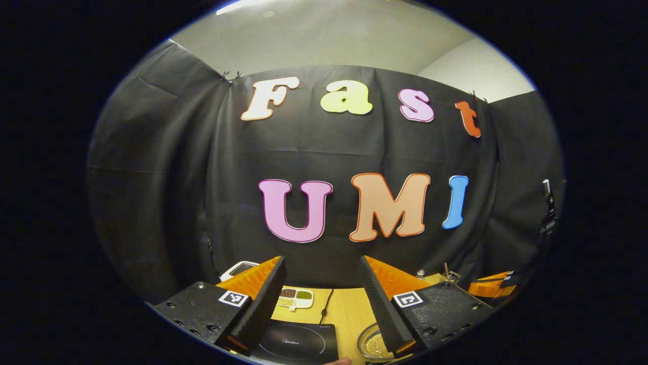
camera depth of the spot at <232, 120> ... 67.2 centimeters.
the spot at <199, 154> z-depth ... 60.9 centimeters.
Distance (the spot at <224, 90>, the spot at <244, 153>) ... 55.4 centimeters.
the spot at <224, 90> z distance from camera ... 68.3 centimeters.
the spot at <232, 120> to the spot at <198, 153> dist ... 25.6 centimeters.
larger camera distance the spot at <250, 277> or the spot at <244, 76> ... The spot at <244, 76>.
the spot at <198, 153> distance from viewpoint ... 60.4 centimeters.
depth reading for the spot at <244, 153> ... 64.8 centimeters.
